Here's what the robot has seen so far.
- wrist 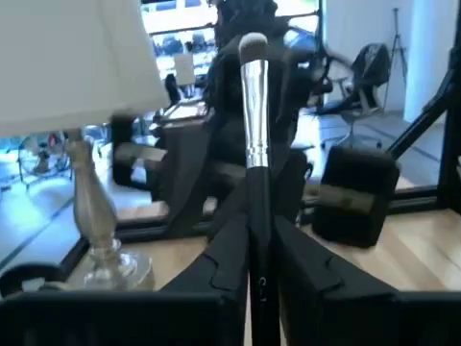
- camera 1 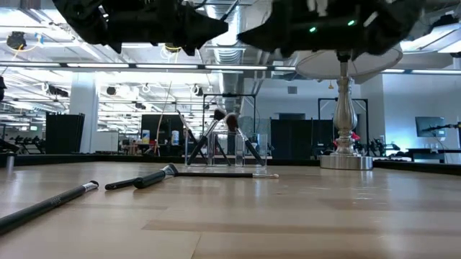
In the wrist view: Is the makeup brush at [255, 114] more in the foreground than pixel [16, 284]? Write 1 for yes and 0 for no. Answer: 1
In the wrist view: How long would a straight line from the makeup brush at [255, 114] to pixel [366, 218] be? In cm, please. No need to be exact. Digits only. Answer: 11
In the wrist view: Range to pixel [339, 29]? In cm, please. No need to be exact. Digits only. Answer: 371
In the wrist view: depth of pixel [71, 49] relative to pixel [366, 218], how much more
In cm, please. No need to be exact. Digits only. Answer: 11
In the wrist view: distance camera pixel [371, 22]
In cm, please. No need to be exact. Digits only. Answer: 361
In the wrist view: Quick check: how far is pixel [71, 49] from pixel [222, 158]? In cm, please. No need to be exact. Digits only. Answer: 21
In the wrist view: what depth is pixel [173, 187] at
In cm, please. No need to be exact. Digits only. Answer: 19
